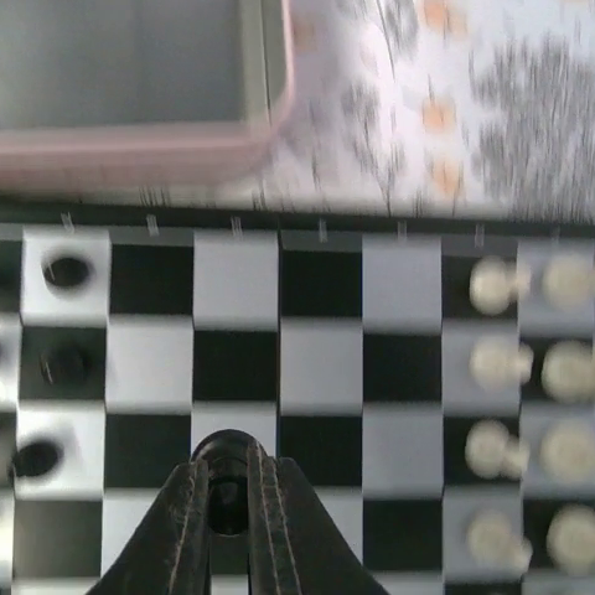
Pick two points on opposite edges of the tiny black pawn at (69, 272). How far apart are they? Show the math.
True size ≈ 1.6 cm
Endpoints: (44, 272), (89, 272)
Size in pixels = 89 - 44 = 45 px
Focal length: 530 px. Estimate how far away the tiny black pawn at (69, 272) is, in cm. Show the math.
Depth = focal length × true size / size in pixels = 530 × 1.6 / 45 = 18.8 cm
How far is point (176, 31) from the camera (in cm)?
22.0
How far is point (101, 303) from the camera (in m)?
0.198
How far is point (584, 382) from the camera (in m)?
0.205
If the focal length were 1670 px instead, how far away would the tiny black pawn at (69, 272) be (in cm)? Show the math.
Depth = focal length × true size / size in pixels = 1670 × 1.6 / 45 = 59.4 cm
